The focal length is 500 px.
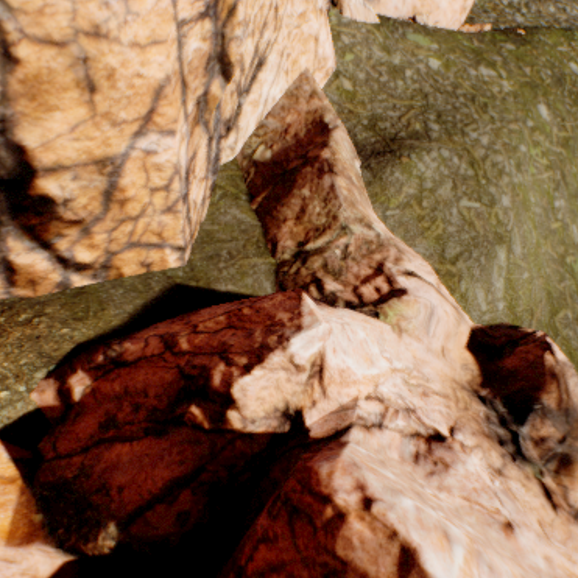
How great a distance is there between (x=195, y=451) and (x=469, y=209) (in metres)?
16.2

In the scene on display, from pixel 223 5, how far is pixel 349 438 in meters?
10.7

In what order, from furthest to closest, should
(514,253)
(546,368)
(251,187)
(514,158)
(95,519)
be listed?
(514,158), (514,253), (251,187), (546,368), (95,519)

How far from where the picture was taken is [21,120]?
428 inches

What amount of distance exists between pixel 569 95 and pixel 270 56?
840 inches

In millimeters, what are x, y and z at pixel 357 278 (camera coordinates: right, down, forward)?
(2379, -311, 16686)

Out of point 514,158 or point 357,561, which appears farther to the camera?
point 514,158

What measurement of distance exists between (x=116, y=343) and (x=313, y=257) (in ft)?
23.5

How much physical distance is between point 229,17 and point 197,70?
59.3 inches

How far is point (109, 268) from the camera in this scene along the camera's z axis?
1539 centimetres

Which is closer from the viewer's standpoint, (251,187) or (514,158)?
(251,187)

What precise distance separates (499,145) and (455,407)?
1533 cm

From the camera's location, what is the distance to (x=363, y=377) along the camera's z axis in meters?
12.6

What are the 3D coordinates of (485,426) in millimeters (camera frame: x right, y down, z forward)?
(5972, 4173, 14229)

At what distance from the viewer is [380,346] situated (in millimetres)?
14012

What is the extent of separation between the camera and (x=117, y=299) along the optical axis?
15206 mm

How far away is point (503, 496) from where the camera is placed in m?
11.8

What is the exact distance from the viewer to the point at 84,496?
10.3 m

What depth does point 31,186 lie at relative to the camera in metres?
12.1

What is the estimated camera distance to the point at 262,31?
18.2 m

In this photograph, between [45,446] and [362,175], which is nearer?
[45,446]

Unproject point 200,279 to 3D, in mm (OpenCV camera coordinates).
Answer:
(-2760, -224, 16581)

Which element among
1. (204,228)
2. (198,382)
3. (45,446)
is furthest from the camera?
(204,228)
